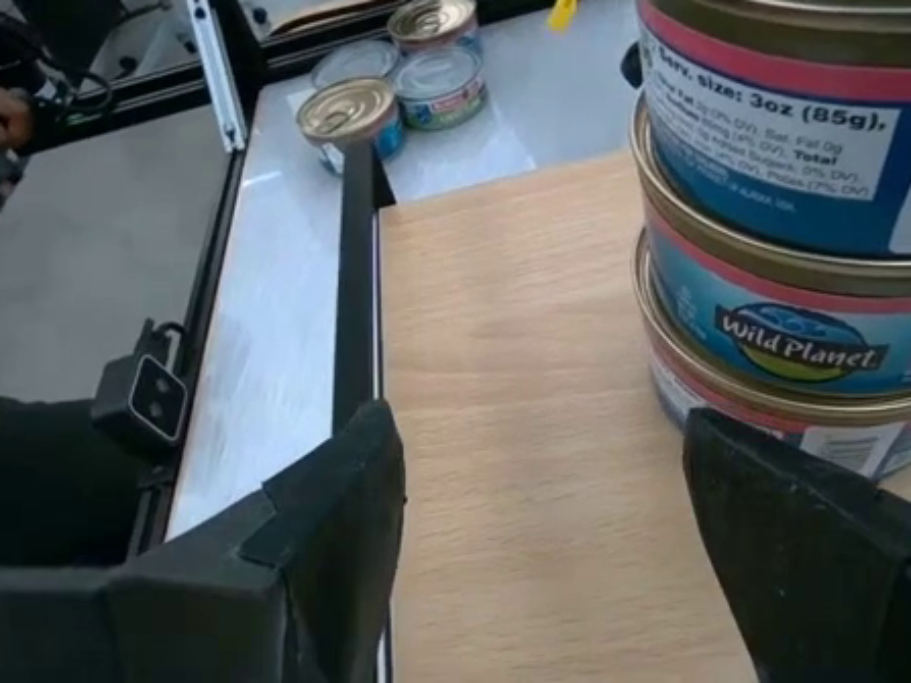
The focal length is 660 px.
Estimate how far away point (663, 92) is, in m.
0.107
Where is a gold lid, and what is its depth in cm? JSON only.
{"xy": [345, 111], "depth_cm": 55.2}
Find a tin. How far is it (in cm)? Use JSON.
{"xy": [883, 131], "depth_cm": 8.4}
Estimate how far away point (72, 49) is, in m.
2.841
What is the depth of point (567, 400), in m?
0.195
